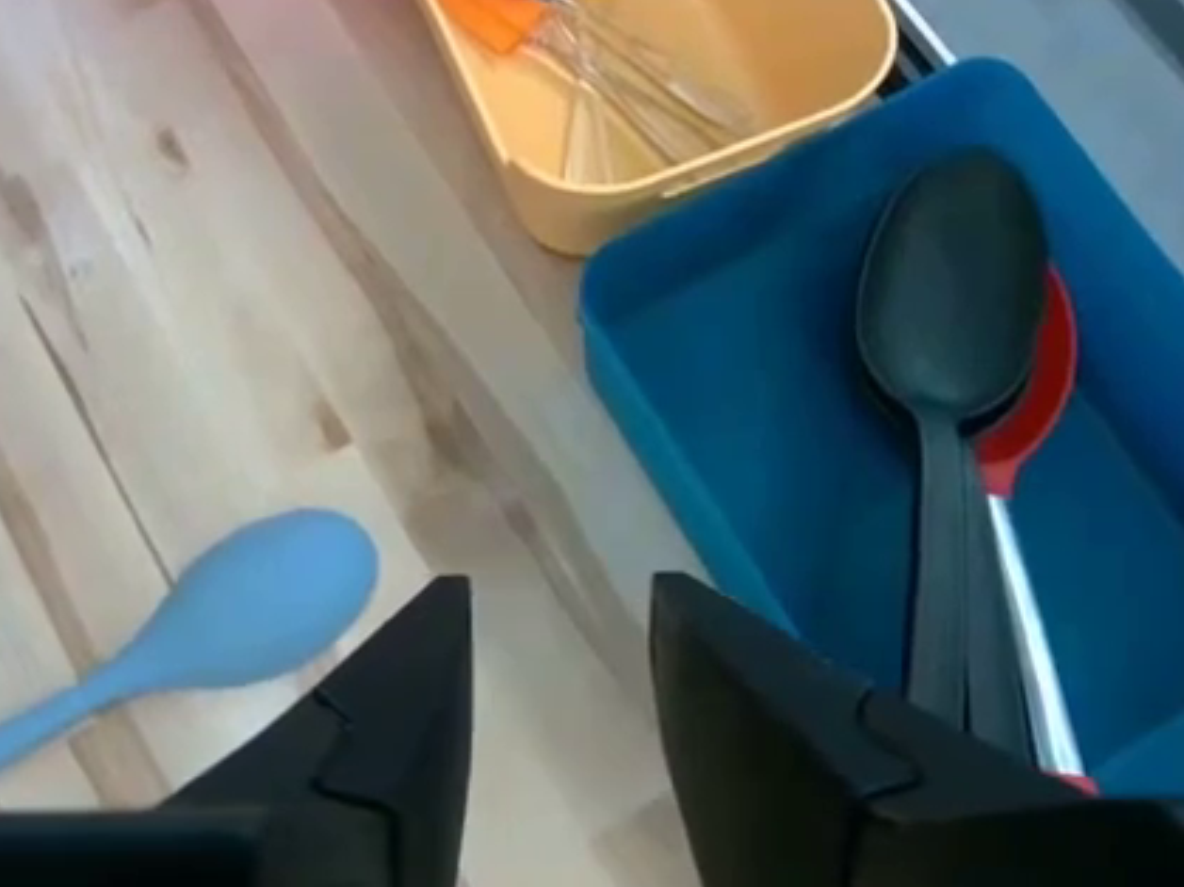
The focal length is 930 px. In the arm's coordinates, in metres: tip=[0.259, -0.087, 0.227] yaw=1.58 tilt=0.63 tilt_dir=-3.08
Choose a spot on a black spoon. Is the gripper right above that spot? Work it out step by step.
Black spoon: pixel (950, 300)
Spot straight below the gripper: (541, 689)
Offset right in the picture: about 0.149 m
Offset up in the picture: about 0.136 m
Picture right, in the arm's axes = (cos(yaw), sin(yaw)) = (cos(1.58), sin(1.58)) = (-0.009, 1.000)
Picture up, in the arm's axes = (-sin(yaw), cos(yaw)) = (-1.000, -0.009)
Move = offset right * picture right + offset up * picture up = 0.149 * (-0.009, 1.000) + 0.136 * (-1.000, -0.009) = (-0.137, 0.148) m
New position = tip + move = (0.259, -0.087) + (-0.137, 0.148) = (0.122, 0.061) m
Distance to move = sqrt((-0.137)^2 + 0.148^2) = 0.202 m
Lined up (within 0.02 m)? 0.202 >= 0.02, so no
